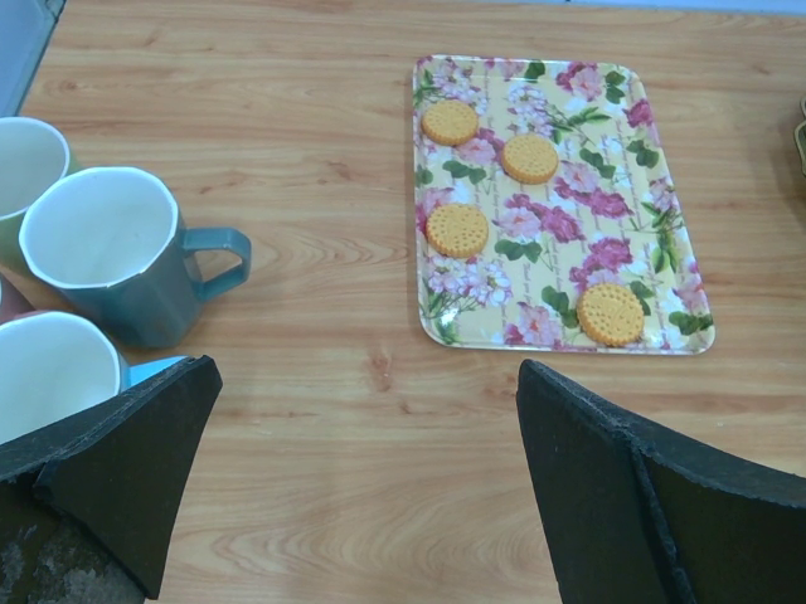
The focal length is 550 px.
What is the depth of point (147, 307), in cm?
31.4
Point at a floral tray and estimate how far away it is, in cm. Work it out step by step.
Location: (587, 229)
Endpoints: (416, 205), (678, 205)
Size in pixels = 678 - 416 = 262 px
Real size: about 21.3 cm
Distance from the camera = focal length * real size / size in pixels = 550 * 21.3 / 262 = 44.7 cm
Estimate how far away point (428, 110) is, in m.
0.479
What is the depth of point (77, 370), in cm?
30.1
